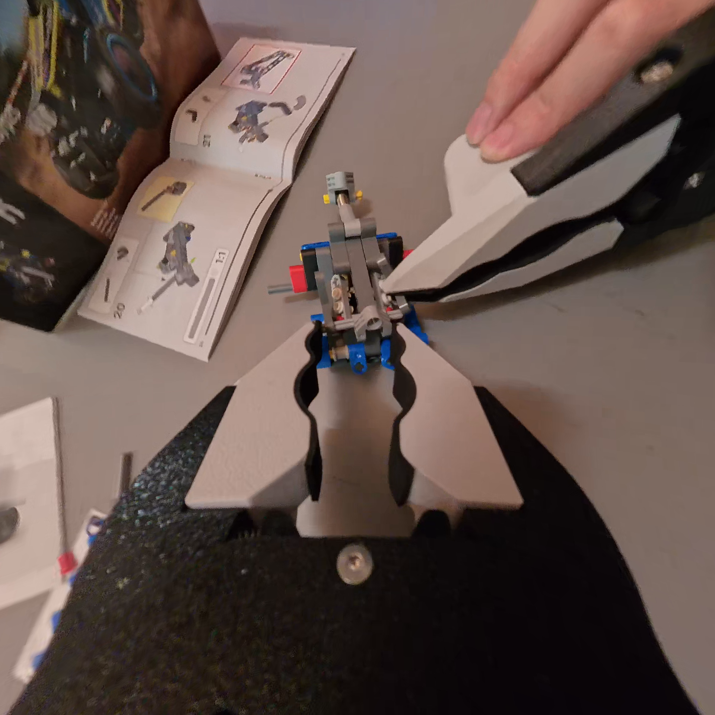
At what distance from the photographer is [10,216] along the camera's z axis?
155 mm

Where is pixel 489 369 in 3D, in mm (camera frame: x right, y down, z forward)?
(72, 7, 163)

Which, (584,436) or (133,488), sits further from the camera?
(584,436)

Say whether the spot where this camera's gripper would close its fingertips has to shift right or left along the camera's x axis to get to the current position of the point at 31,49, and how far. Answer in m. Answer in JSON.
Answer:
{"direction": "left", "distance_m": 0.155}

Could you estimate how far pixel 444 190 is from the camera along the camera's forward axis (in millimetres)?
196

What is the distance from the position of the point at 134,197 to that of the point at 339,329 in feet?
0.633

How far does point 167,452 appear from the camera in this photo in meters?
0.073

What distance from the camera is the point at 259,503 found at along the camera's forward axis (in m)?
0.063

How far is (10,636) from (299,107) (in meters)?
0.358

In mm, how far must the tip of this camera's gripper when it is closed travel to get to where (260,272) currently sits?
87

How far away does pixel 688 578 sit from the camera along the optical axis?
0.131 meters

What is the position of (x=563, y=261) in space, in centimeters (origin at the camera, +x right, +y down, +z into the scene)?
(9.6, -4.5, 14.0)

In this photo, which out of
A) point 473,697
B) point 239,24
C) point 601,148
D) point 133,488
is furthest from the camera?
point 239,24

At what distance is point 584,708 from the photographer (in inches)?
1.45

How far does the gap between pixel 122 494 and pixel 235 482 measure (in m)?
0.147

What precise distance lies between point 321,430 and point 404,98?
243 millimetres

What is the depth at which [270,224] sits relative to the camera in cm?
20.5

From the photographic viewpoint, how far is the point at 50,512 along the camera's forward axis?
16.6 cm

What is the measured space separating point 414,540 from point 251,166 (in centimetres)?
24.9

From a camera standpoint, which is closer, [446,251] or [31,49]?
[446,251]

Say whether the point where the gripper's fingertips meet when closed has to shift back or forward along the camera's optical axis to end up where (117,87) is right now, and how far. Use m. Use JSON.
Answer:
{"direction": "forward", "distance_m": 0.030}

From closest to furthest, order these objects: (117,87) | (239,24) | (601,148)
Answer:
(601,148) → (117,87) → (239,24)

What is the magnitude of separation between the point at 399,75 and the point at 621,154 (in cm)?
20.9

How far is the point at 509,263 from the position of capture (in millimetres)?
134

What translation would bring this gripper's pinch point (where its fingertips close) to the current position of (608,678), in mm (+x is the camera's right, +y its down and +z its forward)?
(33, 56, -114)

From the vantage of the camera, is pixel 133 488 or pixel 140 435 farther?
pixel 140 435

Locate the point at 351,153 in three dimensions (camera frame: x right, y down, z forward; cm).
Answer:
(-0.4, -14.4, 21.2)
